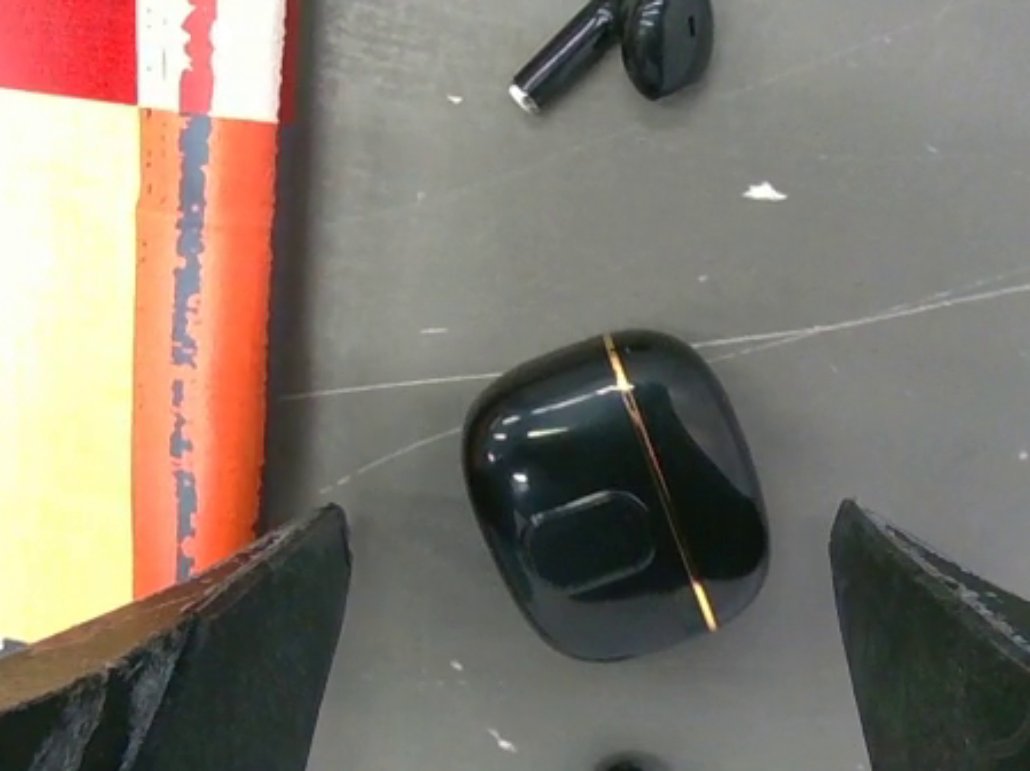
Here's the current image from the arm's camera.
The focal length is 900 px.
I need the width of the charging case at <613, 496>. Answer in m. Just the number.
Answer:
0.043
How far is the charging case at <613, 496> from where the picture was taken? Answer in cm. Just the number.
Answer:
13.7
